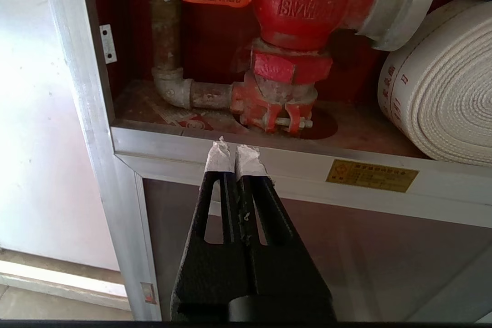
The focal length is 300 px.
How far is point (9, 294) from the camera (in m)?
1.149
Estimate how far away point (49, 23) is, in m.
0.513
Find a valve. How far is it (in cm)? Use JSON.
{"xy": [293, 27], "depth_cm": 29.0}
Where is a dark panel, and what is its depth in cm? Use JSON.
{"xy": [371, 255], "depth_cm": 41.4}
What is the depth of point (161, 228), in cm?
46.5
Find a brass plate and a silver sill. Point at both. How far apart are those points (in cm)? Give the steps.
Brass plate: pixel (371, 175), depth ≈ 32.9 cm
Silver sill: pixel (170, 146), depth ≈ 35.7 cm
Gap across the image ≈ 23.1 cm
Depth gap = 35.7 − 32.9 = 2.8 cm
Straight-line distance = √(gap across the image² + depth gap²) = √(23.1² + 2.8²) = 23.3 cm
